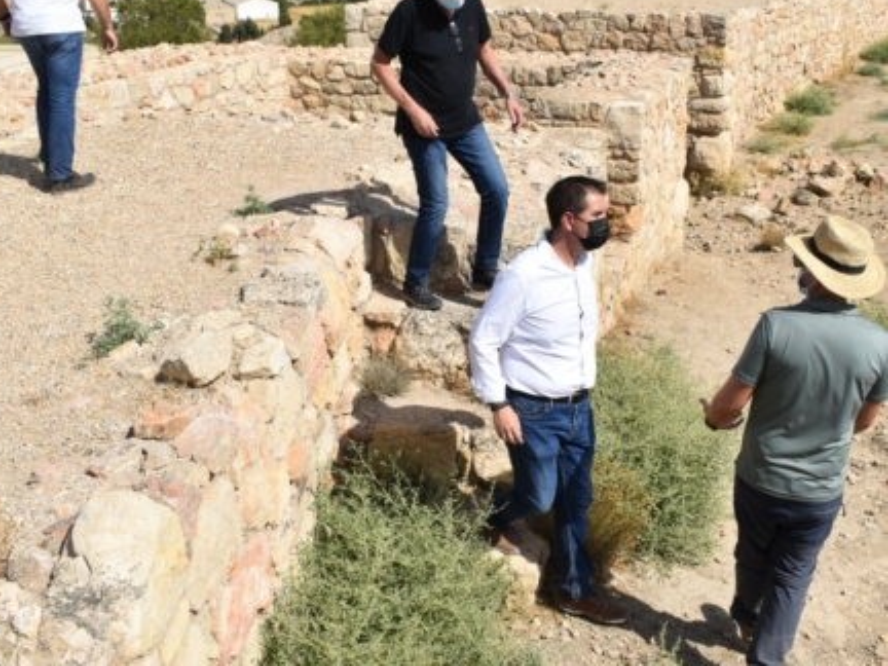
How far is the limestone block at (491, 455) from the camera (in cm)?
457.0
